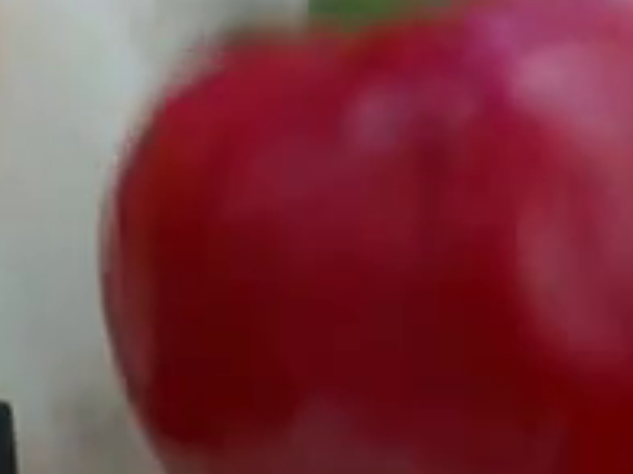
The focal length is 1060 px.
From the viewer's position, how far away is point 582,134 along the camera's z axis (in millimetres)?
82

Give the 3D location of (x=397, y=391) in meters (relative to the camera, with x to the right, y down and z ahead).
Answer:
(0.006, 0.012, 0.084)

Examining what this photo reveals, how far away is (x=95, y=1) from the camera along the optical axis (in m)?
0.161

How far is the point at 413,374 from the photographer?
8.4 centimetres

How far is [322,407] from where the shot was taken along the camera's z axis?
0.087m

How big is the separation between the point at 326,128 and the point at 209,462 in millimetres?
32

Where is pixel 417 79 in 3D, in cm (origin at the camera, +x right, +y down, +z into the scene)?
(0.8, -1.2, 8.3)

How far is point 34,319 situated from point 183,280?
0.216 ft

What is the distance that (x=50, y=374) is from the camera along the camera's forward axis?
147mm

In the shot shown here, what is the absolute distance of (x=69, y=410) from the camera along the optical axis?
0.478 feet

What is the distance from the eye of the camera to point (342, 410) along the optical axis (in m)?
0.086

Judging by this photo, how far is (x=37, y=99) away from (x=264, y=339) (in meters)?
0.084

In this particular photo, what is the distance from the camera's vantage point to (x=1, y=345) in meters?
0.148

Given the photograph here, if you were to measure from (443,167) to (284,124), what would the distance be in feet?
0.047

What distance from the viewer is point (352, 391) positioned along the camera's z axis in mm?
85

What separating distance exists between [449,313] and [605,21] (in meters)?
0.029

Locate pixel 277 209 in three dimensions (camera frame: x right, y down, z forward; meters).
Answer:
(-0.003, -0.002, 0.085)
